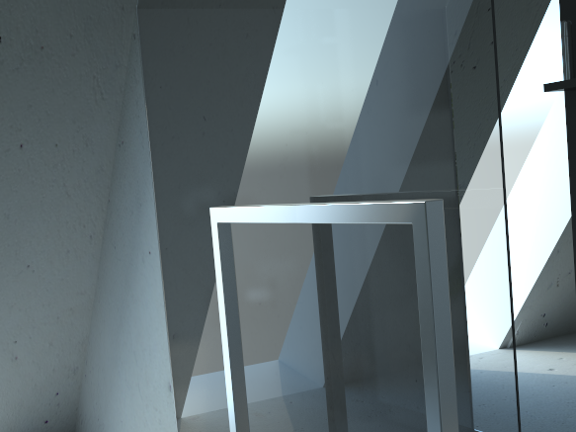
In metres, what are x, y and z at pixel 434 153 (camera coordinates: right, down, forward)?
(0.21, -0.09, 1.31)

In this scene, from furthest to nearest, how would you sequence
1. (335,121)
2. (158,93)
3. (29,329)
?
(29,329) → (158,93) → (335,121)

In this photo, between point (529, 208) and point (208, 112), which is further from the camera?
point (529, 208)

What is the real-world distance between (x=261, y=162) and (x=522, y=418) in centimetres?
134

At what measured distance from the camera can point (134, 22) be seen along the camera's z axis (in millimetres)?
2237

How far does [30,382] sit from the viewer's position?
9.38 feet

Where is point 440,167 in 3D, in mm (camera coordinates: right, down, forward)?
(219, -69, 1302)

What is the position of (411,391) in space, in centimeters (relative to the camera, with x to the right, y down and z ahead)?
(20, 28, 141)

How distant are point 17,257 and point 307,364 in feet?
3.93

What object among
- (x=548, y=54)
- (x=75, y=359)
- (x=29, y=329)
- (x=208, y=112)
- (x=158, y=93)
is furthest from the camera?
(x=75, y=359)

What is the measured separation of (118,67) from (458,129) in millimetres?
1275

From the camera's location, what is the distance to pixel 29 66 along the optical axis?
217cm

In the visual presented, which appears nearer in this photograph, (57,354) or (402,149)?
(402,149)

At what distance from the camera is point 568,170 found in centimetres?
240

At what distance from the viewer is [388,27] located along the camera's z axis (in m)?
1.37

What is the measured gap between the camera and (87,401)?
2951mm

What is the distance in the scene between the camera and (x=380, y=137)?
1.41 meters

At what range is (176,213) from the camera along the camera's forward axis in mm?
2133

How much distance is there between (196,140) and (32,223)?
0.73m

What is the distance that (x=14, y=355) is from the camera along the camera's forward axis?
2.75 meters

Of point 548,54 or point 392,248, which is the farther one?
point 548,54

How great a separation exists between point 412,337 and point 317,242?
0.29 meters

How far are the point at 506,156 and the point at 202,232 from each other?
1013mm
